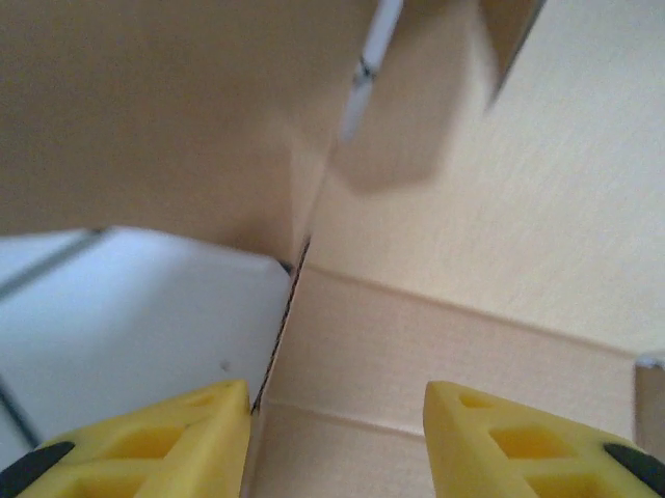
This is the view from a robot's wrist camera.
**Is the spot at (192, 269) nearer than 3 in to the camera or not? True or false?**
False

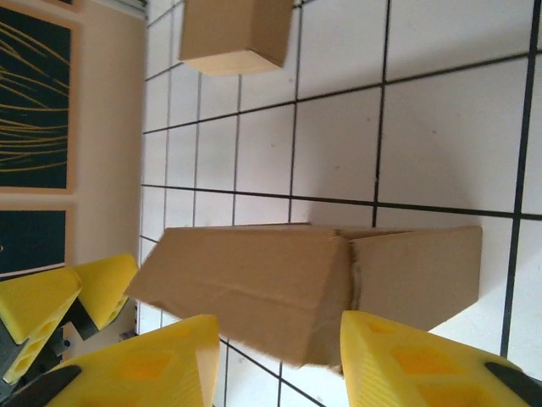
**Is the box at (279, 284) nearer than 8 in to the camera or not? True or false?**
True

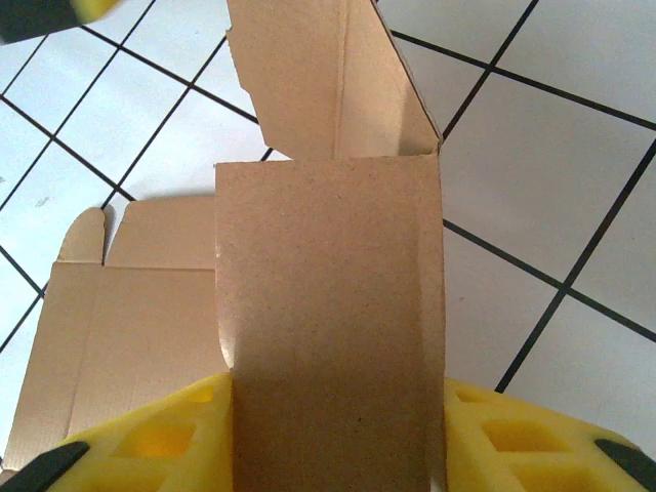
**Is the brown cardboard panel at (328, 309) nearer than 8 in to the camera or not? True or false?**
True

